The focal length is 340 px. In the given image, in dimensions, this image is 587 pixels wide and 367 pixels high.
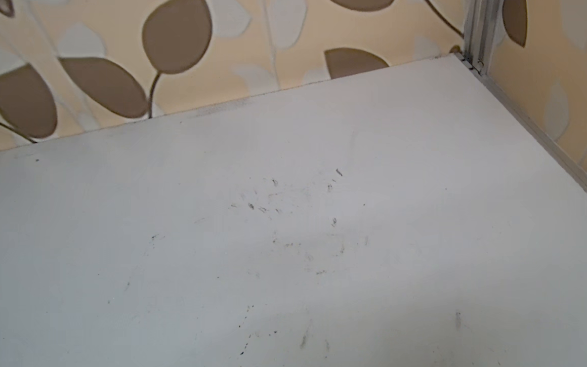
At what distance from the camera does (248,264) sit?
0.32 metres

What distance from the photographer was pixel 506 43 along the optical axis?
48.1cm

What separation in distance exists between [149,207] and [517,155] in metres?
0.40

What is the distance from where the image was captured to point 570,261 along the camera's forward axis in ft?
0.77

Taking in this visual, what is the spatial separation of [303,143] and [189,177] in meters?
0.14

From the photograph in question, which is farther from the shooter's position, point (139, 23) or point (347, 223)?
point (139, 23)

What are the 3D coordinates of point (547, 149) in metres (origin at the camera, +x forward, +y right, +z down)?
(0.326, 0.276, -0.037)

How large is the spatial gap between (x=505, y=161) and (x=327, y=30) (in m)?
0.32

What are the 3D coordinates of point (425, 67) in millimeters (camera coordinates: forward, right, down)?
(498, 200, -163)

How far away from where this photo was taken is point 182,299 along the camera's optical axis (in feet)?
1.02

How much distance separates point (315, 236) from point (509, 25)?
42.1cm

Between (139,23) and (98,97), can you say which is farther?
(98,97)

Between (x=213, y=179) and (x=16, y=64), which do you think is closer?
(x=213, y=179)

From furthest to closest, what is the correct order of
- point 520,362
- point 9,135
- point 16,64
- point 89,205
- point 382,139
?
point 9,135 → point 16,64 → point 89,205 → point 382,139 → point 520,362

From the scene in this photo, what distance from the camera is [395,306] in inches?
9.89

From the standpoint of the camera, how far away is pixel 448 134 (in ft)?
1.25

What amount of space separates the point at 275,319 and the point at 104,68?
42.8cm

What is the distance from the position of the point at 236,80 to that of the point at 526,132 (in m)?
0.41

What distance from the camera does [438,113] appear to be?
1.357 ft

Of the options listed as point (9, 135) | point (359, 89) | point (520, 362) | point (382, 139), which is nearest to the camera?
point (520, 362)

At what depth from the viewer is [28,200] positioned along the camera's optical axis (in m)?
0.47

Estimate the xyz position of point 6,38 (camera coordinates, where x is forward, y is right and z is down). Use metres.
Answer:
(0.517, -0.331, -0.158)

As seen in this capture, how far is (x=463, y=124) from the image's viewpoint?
0.39 m
